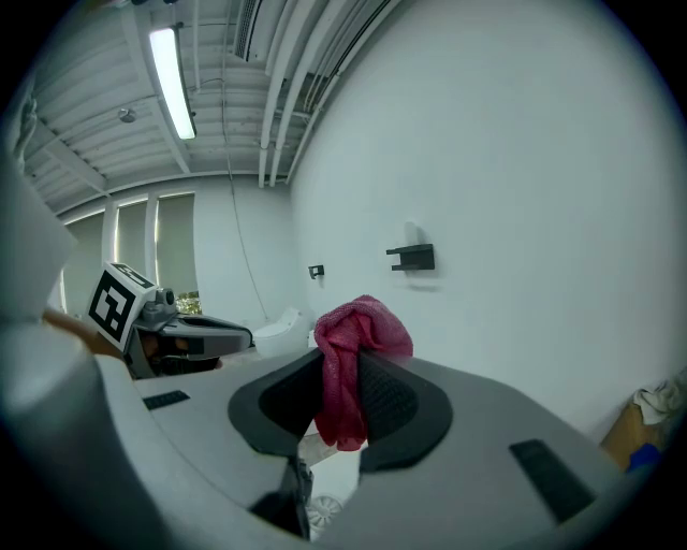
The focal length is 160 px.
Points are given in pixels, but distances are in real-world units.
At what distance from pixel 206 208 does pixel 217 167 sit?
27.04 inches

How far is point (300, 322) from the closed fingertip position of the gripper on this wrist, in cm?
183.3

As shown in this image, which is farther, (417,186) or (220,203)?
(220,203)

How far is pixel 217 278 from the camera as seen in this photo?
2.051 metres

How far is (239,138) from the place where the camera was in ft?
5.323

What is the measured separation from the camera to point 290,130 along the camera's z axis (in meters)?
1.686

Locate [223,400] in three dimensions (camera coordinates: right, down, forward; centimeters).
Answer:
(-4.5, 4.8, 4.3)

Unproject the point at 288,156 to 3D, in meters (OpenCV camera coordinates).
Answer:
(-0.916, -1.874, 2.252)

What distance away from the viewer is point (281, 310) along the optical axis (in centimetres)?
244.3

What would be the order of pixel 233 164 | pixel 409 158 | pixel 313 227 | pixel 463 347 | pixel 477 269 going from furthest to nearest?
pixel 233 164, pixel 313 227, pixel 409 158, pixel 463 347, pixel 477 269

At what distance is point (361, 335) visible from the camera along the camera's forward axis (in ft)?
0.324

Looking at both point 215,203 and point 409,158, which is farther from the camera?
point 215,203

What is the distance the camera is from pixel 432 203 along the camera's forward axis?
0.531 m

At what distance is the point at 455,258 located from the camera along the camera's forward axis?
48.6cm

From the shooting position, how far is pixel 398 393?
62 mm

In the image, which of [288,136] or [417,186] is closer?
[417,186]

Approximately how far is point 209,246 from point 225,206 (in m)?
0.681

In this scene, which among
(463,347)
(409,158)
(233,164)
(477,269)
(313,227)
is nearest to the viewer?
(477,269)

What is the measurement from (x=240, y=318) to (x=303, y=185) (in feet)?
6.870

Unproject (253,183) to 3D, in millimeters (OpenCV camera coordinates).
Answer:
(-1541, -1501, 2364)

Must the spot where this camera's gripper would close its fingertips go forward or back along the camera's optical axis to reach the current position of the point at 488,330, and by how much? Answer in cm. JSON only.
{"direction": "forward", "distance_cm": 28.9}

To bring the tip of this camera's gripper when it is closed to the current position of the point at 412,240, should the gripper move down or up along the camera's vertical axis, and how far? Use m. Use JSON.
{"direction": "up", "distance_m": 0.169}

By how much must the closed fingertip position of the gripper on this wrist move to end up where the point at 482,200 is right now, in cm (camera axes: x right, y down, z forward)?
(41.7, -26.4, 26.9)

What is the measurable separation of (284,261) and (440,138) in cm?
248.3

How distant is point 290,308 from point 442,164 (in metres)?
2.053

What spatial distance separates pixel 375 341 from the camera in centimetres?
10.0

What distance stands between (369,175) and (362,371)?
36.64 inches
